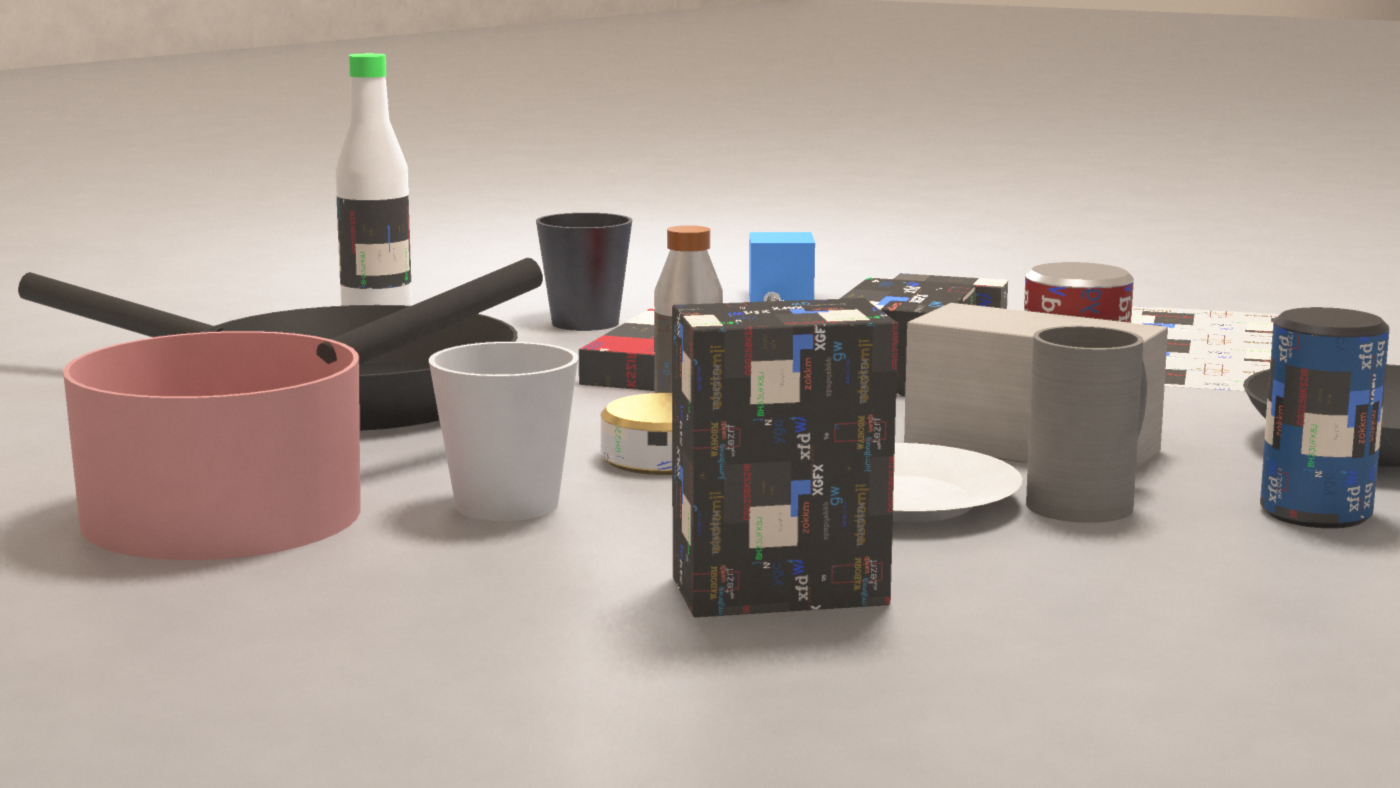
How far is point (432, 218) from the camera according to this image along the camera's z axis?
2.288 meters

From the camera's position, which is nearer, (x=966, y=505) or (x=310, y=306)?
(x=966, y=505)

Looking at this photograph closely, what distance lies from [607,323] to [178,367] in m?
0.522

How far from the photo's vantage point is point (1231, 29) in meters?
5.238

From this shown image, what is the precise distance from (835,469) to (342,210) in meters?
0.760

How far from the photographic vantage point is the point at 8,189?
2.493 metres

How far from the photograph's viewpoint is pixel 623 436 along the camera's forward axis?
1303 mm

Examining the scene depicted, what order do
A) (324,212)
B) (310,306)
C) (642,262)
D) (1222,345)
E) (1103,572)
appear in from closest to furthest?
(1103,572) → (1222,345) → (310,306) → (642,262) → (324,212)

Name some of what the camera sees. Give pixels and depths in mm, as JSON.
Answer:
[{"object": "pot", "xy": [238, 444], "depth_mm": 1126}, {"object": "cup", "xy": [505, 425], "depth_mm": 1186}]

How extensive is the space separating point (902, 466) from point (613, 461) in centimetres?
18.7

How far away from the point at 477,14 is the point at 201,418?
423.3 centimetres

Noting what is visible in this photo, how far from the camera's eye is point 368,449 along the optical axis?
1.361 meters

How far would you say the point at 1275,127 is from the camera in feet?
10.349

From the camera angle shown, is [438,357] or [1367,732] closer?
[1367,732]

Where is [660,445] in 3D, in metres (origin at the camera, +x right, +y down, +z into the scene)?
(-0.025, 0.033, 1.295)

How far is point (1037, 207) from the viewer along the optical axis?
237.6 centimetres

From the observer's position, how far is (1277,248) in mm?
2115

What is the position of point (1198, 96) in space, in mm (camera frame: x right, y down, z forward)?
(889, -531, 3606)
